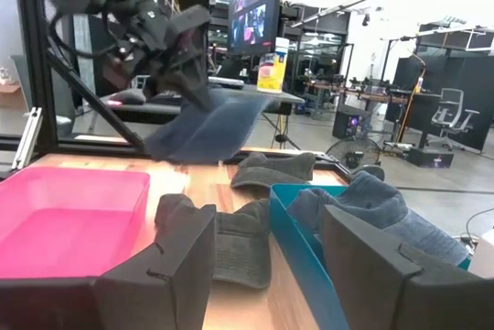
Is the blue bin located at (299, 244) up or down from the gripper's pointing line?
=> Down.
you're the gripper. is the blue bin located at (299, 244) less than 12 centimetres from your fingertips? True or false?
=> False.
